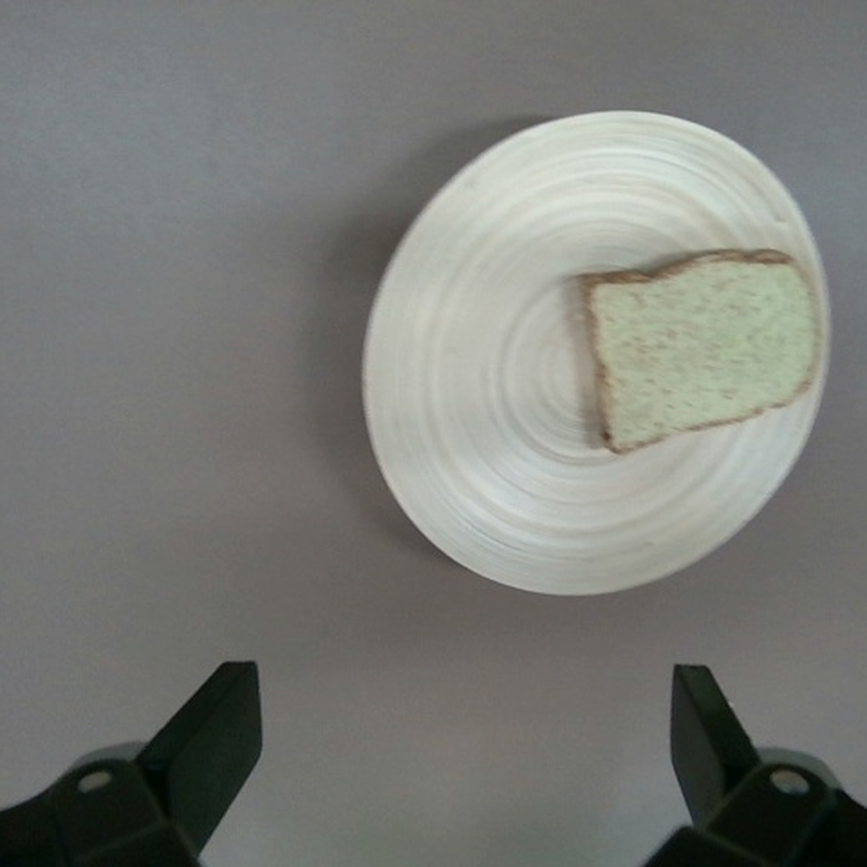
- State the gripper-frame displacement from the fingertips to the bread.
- right: 13.4 centimetres; up: 10.0 centimetres; forward: 28.6 centimetres
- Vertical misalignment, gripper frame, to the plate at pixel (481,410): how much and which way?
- up: 5.7 centimetres
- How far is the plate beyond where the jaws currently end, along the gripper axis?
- approx. 28.8 centimetres
